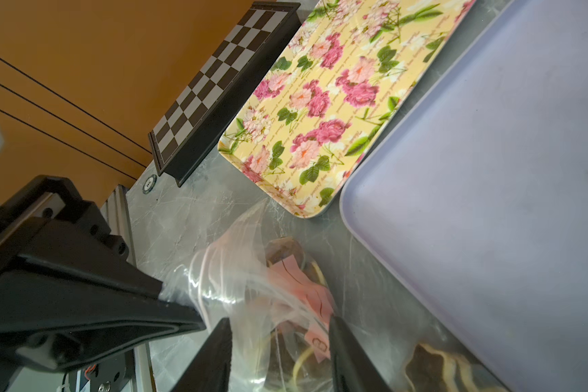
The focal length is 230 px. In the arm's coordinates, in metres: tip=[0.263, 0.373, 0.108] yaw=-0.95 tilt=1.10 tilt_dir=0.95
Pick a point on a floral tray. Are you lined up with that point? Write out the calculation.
Floral tray: pixel (356, 57)
Where the gripper would land, going straight down: (316, 333)
Offset right in the image ≈ 0.049 m
Offset up in the image ≈ 0.268 m
Image right, in the arm's axes = (cos(yaw), sin(yaw)) = (cos(-0.95), sin(-0.95)) = (0.582, -0.813)
Image up, in the arm's axes = (-sin(yaw), cos(yaw)) = (0.813, 0.582)
Move = offset right · image right + offset up · image up = 0.049 · (0.582, -0.813) + 0.268 · (0.813, 0.582) = (0.246, 0.116) m
Target = tip + move = (0.263, 0.373) + (0.246, 0.116) = (0.509, 0.489) m
Length of the move = √(0.246² + 0.116²) = 0.272 m
Lined up (within 0.02 m)? 0.272 ≥ 0.02, so no
